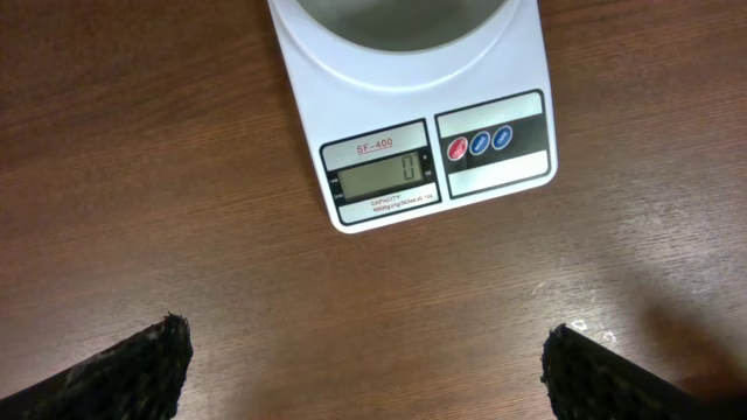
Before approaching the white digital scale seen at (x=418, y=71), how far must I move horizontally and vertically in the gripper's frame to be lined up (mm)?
Go 26 mm right and 48 mm up.
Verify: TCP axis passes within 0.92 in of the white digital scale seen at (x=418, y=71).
Nope
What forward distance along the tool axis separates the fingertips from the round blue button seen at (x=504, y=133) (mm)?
164 mm along the approach axis.
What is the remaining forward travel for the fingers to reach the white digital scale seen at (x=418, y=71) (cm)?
15.9 cm forward.
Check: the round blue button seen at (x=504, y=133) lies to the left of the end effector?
Nope
